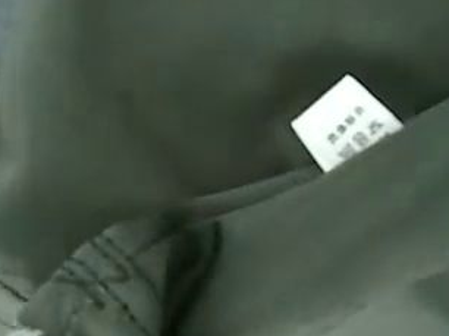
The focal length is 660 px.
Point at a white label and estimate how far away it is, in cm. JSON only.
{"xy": [347, 123], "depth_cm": 14.6}
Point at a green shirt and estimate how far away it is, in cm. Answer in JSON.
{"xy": [298, 55], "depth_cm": 14.3}
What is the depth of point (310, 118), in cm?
14.7
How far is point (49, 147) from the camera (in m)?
0.145
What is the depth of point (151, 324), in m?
0.127
